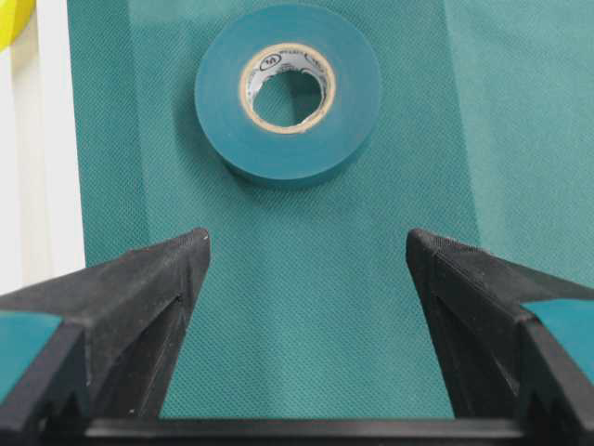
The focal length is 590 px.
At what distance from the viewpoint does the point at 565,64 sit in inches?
9.48

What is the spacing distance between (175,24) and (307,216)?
0.103 metres

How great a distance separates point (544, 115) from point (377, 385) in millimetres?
126

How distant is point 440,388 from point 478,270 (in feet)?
0.361

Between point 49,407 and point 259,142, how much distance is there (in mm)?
149

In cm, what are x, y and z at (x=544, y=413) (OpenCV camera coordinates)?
(4.0, 3.0, 9.1)

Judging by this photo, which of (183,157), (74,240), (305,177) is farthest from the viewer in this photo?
(183,157)

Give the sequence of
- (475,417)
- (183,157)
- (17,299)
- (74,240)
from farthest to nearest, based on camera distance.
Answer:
(183,157) > (74,240) > (475,417) > (17,299)

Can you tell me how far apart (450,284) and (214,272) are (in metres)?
0.120

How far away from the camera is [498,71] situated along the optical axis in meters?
0.242

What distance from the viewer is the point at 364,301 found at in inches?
8.92

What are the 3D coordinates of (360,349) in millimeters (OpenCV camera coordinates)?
(28, 49, 223)

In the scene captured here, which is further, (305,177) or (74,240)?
(305,177)

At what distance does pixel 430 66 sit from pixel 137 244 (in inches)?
5.52

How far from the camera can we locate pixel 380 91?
22.5 centimetres

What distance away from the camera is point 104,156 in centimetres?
24.5

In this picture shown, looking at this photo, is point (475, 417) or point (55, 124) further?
point (55, 124)

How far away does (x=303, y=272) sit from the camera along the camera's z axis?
0.755ft

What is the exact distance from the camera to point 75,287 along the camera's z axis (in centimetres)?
10.9

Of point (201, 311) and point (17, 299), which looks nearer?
point (17, 299)

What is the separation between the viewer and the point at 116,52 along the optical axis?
25.5cm

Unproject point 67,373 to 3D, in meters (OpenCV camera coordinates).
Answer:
(-0.033, 0.024, 0.090)

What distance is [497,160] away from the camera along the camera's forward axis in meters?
0.235
